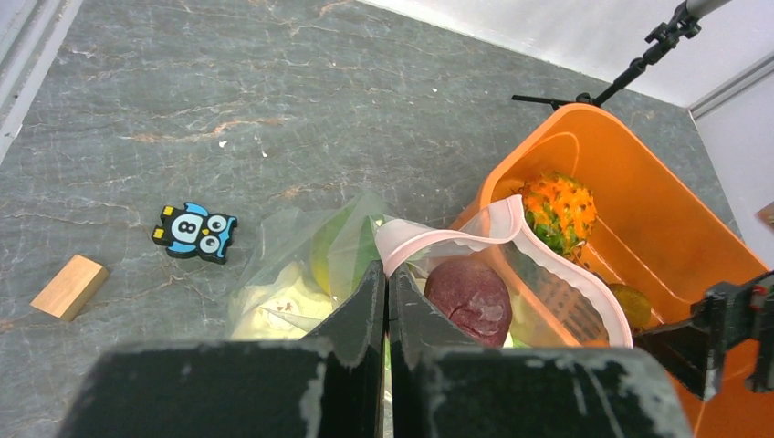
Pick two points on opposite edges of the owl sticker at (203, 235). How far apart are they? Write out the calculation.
True span ≈ 6.5 cm
Opposite edges: (162, 223), (229, 244)
Span in the image = √((229 − 162)² + (244 − 223)²) = 70 px
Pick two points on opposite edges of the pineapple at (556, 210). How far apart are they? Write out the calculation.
True span ≈ 9.0 cm
Opposite edges: (522, 187), (589, 232)
Span in the image = √((589 − 522)² + (232 − 187)²) = 81 px
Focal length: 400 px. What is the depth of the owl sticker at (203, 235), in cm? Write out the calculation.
Depth = focal length × true span ÷ span in the image = 400 × 6.5 ÷ 70 = 37.1 cm
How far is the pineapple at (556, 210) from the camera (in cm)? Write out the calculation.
Depth = focal length × true span ÷ span in the image = 400 × 9.0 ÷ 81 = 44.4 cm
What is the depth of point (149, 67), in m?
0.458
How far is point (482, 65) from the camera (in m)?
0.671
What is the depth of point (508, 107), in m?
0.650
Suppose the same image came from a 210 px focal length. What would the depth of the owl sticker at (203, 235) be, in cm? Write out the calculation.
Depth = focal length × true span ÷ span in the image = 210 × 6.5 ÷ 70 = 19.5 cm
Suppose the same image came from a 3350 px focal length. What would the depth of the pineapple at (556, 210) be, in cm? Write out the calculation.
Depth = focal length × true span ÷ span in the image = 3350 × 9.0 ÷ 81 = 372.2 cm
